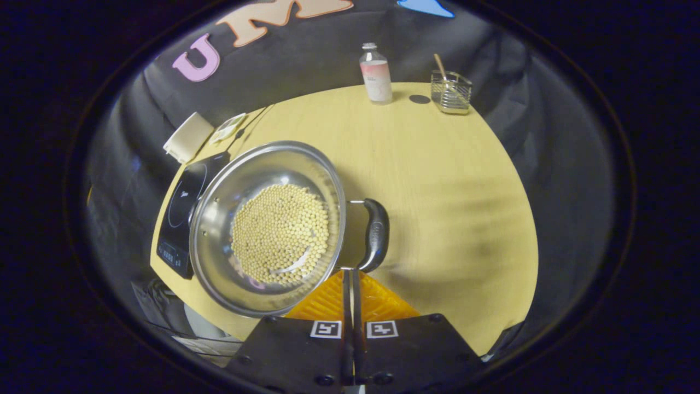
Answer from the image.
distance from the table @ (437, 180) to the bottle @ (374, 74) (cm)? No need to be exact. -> 29 cm
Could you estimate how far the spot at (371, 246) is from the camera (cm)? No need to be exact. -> 15 cm
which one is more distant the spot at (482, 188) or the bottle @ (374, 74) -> the bottle @ (374, 74)
